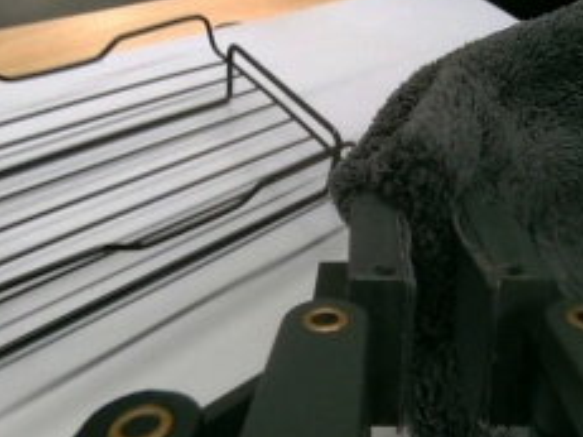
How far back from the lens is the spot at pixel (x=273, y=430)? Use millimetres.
53 mm

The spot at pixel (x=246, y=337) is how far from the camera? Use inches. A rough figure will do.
10 in

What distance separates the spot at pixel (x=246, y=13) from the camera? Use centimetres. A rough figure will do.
50 cm

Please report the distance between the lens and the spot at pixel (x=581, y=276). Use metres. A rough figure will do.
0.15 m

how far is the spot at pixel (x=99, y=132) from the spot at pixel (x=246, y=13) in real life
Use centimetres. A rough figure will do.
22 cm

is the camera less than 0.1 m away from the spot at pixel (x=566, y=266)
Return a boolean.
false

